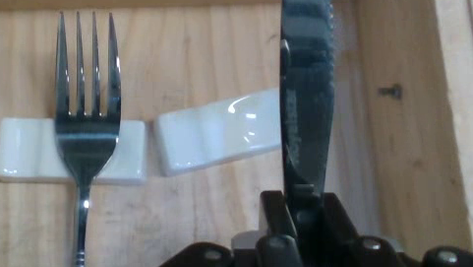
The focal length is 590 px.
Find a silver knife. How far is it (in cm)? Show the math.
Position in the image: (307, 40)
Edge pixels: (281, 47), (332, 47)
Apparent size = 332 - 281 = 51 px
Real size ≈ 1.4 cm
Distance from the camera = focal length · real size / apparent size = 590 · 1.4 / 51 = 16.2 cm
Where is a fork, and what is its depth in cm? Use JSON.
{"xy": [88, 145], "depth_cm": 29.4}
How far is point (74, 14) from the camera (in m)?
0.329
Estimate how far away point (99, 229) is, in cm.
30.7
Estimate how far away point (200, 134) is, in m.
0.305
